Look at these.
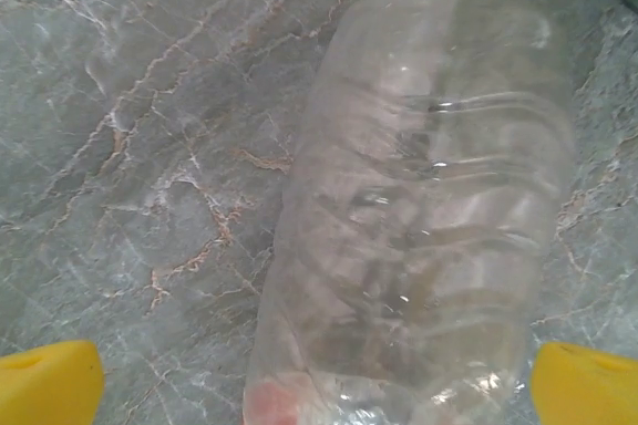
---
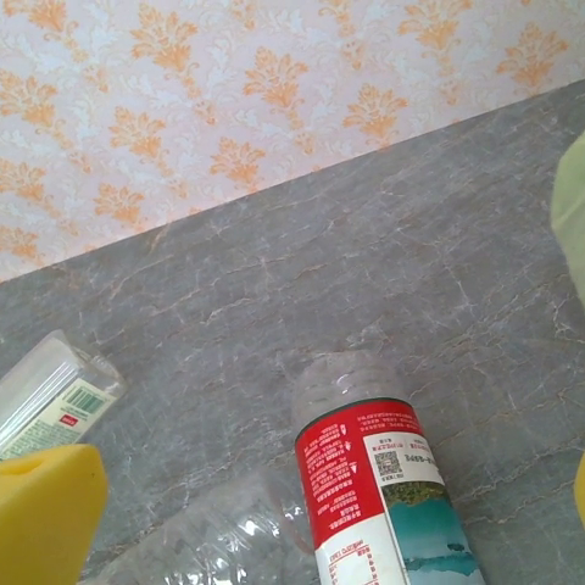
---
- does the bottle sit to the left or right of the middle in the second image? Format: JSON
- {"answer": "right"}
